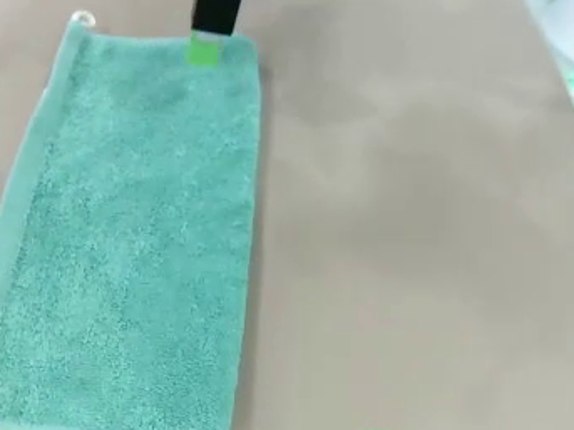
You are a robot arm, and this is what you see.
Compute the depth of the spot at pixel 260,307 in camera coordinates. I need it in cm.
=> 39.1
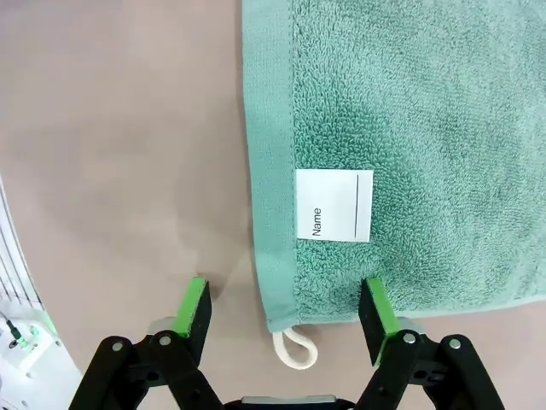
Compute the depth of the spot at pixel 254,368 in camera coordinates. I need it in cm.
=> 17.5
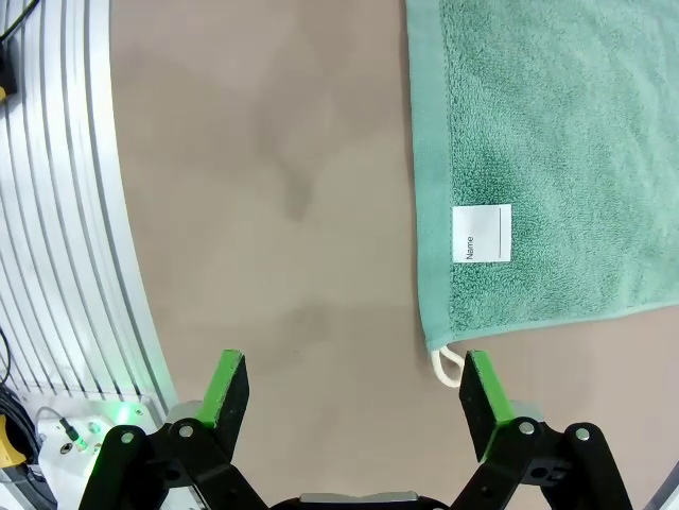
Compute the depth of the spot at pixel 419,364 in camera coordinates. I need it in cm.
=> 22.6
